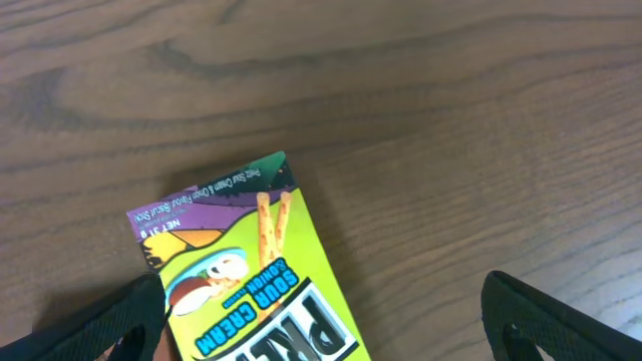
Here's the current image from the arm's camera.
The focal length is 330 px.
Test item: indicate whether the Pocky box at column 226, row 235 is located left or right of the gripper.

left

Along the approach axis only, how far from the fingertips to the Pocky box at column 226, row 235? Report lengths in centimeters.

5

